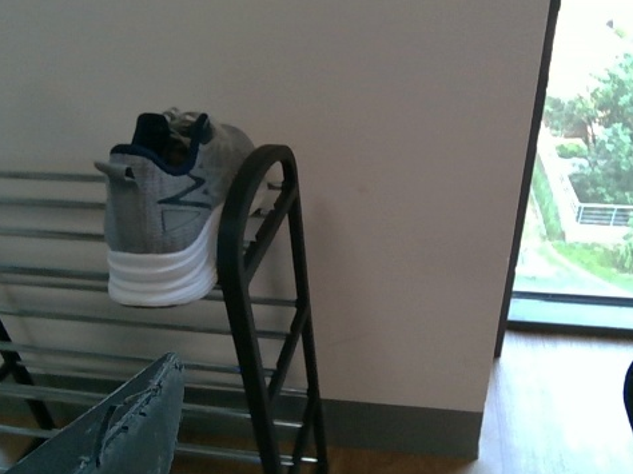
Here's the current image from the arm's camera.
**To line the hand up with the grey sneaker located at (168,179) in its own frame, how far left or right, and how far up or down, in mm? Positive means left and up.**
(147, -76)

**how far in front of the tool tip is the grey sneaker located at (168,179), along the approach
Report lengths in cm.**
28

